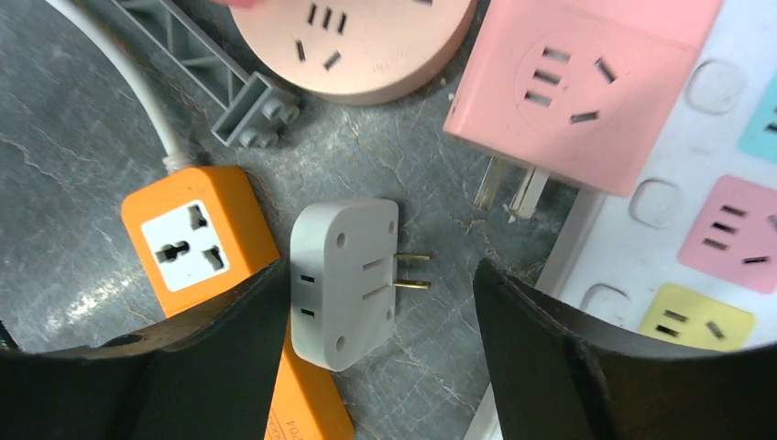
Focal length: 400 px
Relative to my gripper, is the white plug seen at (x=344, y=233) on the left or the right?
Left.
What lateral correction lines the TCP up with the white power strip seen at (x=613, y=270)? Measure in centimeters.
Right by 8.5cm.
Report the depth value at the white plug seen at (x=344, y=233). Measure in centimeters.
13.7cm.
